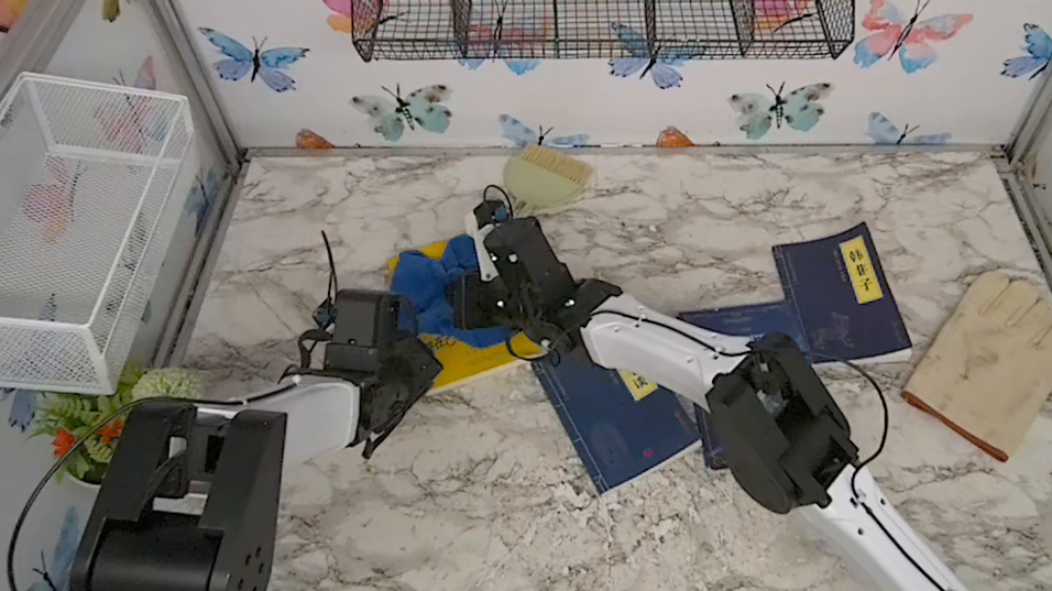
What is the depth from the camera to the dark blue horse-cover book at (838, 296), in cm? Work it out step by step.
Actual size: about 12.6 cm
Edge pixels: (791, 312), (886, 280)
Size in the image = sqrt((886 - 791)^2 + (312 - 280)^2) = 100 px
Focal length: about 830 px
Depth = focal length * actual size / size in the image = 830 * 12.6 / 100 = 104.6 cm
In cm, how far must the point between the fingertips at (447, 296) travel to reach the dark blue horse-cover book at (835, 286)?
49.7
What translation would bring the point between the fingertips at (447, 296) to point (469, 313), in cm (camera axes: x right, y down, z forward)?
4.1, 1.1, -9.7
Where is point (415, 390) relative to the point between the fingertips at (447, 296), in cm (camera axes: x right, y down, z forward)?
-0.7, 8.7, -16.3
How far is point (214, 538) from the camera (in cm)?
47.3
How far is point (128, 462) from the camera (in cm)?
49.0
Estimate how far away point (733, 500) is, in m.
0.903
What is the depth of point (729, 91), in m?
1.200
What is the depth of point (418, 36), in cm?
99.5
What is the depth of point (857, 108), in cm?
121.4
